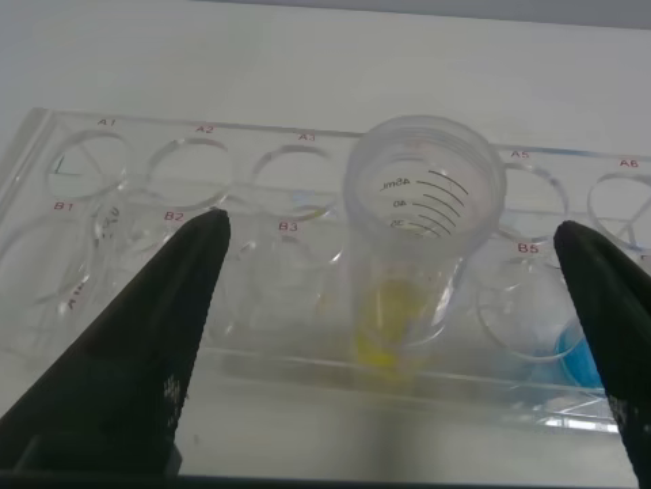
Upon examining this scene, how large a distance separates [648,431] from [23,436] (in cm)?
10.4

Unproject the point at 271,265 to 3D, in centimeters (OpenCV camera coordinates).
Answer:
(-2.3, 0.9, 19.7)

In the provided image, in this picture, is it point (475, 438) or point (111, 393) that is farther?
point (475, 438)

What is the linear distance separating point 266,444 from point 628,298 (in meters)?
0.141

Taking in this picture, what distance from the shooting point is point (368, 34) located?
29.5 centimetres

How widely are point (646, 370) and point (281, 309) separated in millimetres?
141

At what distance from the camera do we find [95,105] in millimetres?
284

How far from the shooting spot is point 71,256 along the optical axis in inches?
9.24

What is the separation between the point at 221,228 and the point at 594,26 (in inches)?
12.06

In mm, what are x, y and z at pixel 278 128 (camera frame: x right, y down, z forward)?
(-26, -64, 248)

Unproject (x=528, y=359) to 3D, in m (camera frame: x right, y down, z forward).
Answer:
(0.084, 0.047, 0.176)

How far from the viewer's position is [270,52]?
0.959 ft

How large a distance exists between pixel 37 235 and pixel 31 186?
0.034 m

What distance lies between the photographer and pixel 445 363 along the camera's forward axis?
0.181 metres

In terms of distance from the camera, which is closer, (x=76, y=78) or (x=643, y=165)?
(x=643, y=165)

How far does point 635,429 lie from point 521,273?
0.355ft

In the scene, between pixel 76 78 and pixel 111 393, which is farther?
pixel 76 78

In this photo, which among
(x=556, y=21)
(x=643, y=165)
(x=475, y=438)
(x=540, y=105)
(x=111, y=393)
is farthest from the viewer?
(x=556, y=21)

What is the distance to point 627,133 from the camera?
0.783 ft

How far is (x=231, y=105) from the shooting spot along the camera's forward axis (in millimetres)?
272

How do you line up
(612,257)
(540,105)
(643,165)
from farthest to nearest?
1. (540,105)
2. (643,165)
3. (612,257)

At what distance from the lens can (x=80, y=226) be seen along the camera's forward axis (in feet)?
0.799

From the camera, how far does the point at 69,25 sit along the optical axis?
32.3 centimetres
